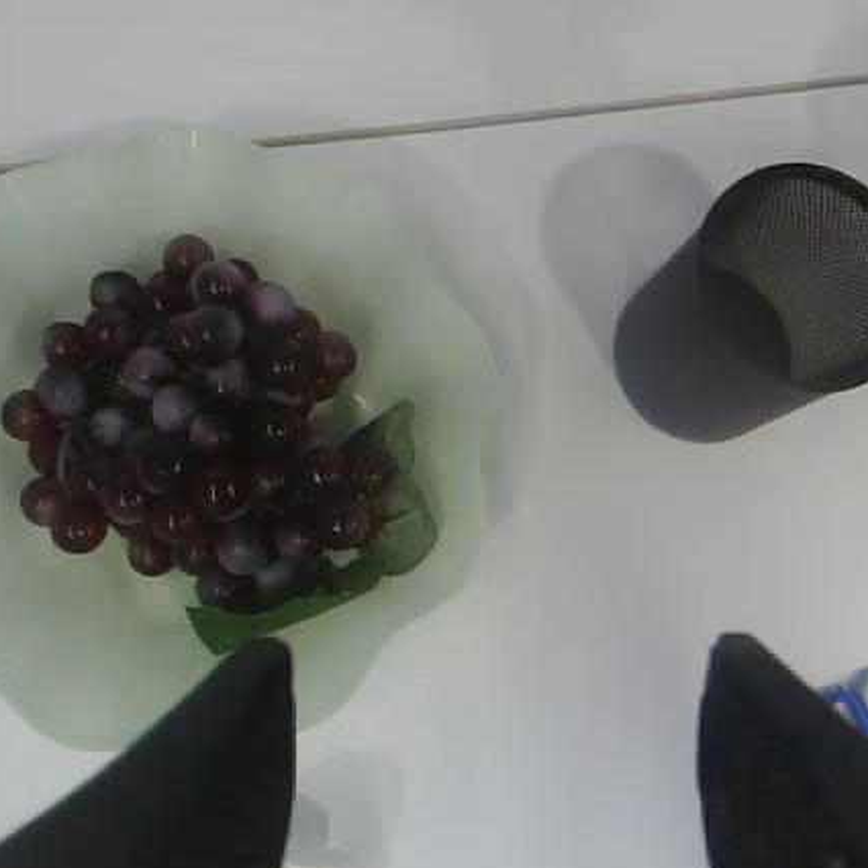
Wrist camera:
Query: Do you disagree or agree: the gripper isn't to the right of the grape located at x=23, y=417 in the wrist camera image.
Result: Disagree
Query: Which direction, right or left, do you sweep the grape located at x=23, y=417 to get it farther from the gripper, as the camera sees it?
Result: Left
